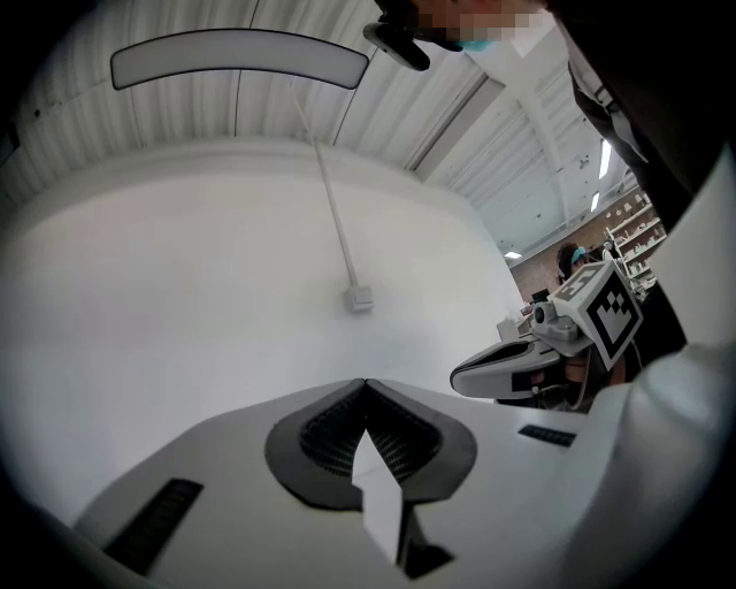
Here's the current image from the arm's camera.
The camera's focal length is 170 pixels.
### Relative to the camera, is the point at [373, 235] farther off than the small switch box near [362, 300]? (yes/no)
yes

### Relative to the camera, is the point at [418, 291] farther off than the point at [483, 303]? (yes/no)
no

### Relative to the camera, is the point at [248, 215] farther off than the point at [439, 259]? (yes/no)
no

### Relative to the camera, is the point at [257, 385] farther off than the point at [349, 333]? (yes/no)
no

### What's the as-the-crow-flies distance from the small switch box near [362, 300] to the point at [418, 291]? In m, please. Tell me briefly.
Straight line: 0.328 meters.

